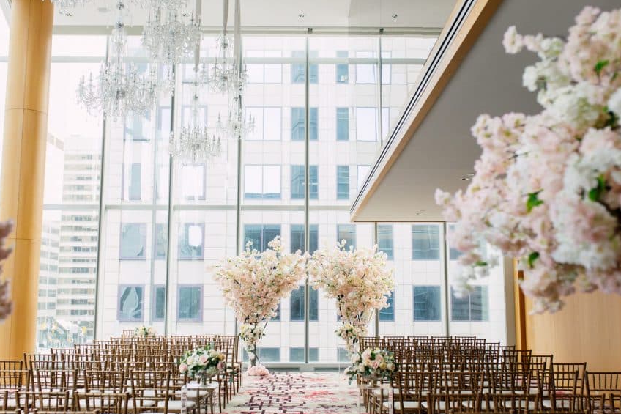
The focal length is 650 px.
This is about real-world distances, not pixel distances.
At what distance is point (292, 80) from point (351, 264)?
498 cm

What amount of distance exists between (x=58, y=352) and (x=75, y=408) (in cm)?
757

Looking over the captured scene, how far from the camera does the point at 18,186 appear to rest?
431 inches

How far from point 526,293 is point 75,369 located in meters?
5.13

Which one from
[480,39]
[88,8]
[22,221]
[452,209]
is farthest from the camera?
[88,8]

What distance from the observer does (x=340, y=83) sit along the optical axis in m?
15.0

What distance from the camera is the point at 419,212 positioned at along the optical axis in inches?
482

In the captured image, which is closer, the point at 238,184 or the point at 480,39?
the point at 480,39

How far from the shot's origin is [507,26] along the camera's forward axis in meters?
3.62

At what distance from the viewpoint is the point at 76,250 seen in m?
14.2

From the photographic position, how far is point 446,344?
11.3 meters

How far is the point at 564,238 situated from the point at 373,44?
8.65m

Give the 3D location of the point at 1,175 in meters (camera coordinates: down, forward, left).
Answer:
(-0.53, 11.04, 5.23)

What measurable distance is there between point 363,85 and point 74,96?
22.7 feet

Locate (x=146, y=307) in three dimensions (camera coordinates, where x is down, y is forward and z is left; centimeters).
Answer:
(218, 1419, 357)

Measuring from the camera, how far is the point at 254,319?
12196 millimetres

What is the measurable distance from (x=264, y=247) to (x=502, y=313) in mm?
5206

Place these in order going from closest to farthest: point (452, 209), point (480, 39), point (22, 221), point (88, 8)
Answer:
point (452, 209), point (480, 39), point (22, 221), point (88, 8)

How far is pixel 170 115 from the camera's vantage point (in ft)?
48.2

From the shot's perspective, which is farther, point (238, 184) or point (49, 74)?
point (238, 184)

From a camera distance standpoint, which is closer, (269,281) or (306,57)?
(269,281)

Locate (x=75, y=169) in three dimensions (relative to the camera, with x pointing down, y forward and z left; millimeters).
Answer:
(-825, 14379, 5196)

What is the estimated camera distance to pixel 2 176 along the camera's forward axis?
11.0 m
